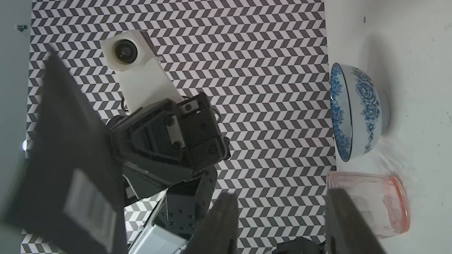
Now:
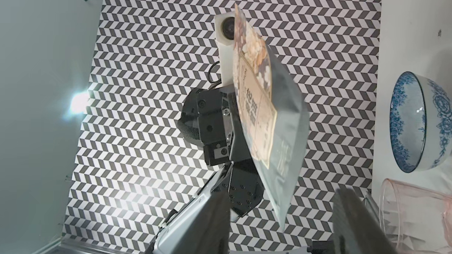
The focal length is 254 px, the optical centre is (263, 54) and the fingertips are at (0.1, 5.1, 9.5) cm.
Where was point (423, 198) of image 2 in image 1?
[361, 185]
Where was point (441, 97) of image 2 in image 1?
[364, 84]
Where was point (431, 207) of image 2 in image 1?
[371, 191]
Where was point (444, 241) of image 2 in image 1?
[387, 220]
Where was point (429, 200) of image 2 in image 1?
[367, 185]
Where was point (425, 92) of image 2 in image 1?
[348, 82]
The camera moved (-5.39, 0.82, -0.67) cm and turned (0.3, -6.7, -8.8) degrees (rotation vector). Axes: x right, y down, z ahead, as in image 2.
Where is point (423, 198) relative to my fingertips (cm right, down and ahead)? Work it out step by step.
Match in image 1: (361, 185)
Lens distortion: small
With the camera's turn undone = (361, 185) rotated by (-0.3, 6.7, 8.8) degrees = (374, 210)
Parallax in x = 374 - 423 = -49 px
Pixels from centre = 374 - 263 = 111 px
Depth = (focal length × move right - pixels from centre × move ahead) / parallax = (254 × (-5.39) - 111 × (-0.67)) / (-49) = (-1369.06 - (-74.37)) / (-49) = -1294.69 / (-49) = 26.4 cm
Right of the camera ≈ 16.5 cm
Down from the camera ≈ 14.0 cm
From the fingertips = (right, down, depth) - fingertips = (16.5, 14.0, 26.4) - (0.1, 5.1, 9.5) = (16.4, 8.9, 16.9) cm
Between the fingers? no
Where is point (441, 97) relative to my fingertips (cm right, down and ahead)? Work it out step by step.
Match in image 1: (364, 84)
Lens distortion: small
With the camera's turn undone = (364, 84) rotated by (-0.3, 6.7, 8.8) degrees = (394, 105)
Parallax in x = 394 - 441 = -47 px
Pixels from centre = 394 - 263 = 131 px
Depth = (focal length × move right - pixels from centre × move ahead) / parallax = (254 × (-5.39) - 131 × (-0.67)) / (-47) = (-1369.06 - (-87.77)) / (-47) = -1281.29 / (-47) = 27.3 cm
Right of the camera ≈ 19.1 cm
Down from the camera ≈ 4.3 cm
From the fingertips = (right, down, depth) - fingertips = (19.1, 4.3, 27.3) - (0.1, 5.1, 9.5) = (19.0, -0.8, 17.8) cm
Between the fingers? no
